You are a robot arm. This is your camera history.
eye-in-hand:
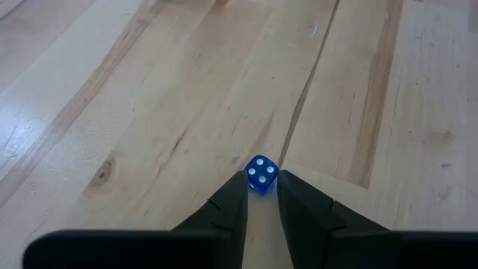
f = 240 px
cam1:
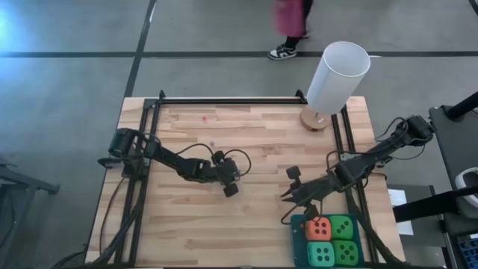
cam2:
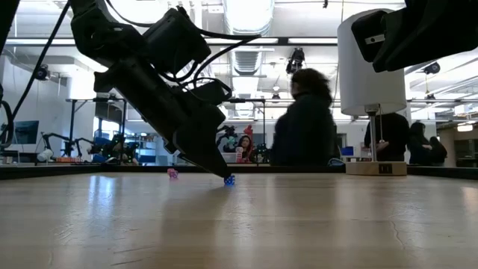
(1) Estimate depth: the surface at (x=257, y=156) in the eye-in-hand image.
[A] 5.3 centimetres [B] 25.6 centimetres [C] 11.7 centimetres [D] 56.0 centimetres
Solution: C
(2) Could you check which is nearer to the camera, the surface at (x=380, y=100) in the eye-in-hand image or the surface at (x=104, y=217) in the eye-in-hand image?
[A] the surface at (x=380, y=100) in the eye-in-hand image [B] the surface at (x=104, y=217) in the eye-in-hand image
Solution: B
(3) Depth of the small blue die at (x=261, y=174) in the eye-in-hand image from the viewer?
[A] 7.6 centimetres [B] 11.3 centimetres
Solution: B
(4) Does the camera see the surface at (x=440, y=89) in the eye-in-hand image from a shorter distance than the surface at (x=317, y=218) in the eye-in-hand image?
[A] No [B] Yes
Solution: A
